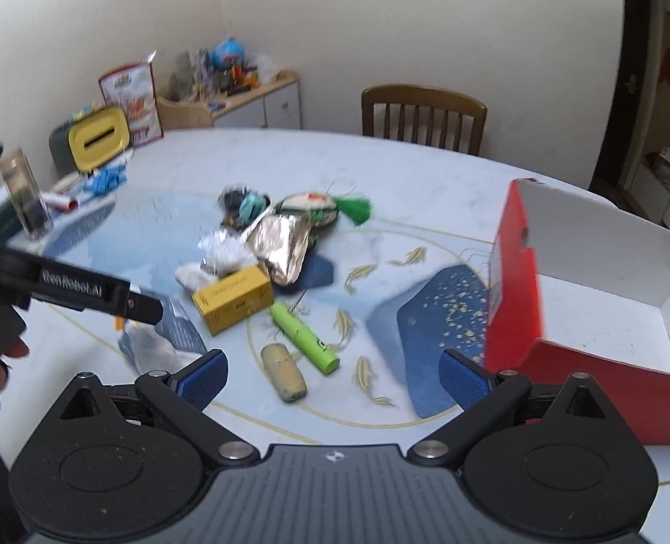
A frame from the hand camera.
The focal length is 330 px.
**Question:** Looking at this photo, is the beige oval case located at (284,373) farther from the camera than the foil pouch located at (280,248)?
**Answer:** No

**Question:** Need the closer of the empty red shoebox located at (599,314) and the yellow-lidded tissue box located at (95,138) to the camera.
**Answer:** empty red shoebox

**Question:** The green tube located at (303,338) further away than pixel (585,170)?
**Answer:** No

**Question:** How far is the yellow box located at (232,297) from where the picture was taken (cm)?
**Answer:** 28.4

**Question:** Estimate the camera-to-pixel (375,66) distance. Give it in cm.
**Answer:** 108.8

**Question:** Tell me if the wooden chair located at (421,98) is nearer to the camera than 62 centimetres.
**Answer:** No

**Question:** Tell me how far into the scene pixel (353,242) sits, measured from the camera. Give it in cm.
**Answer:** 39.1

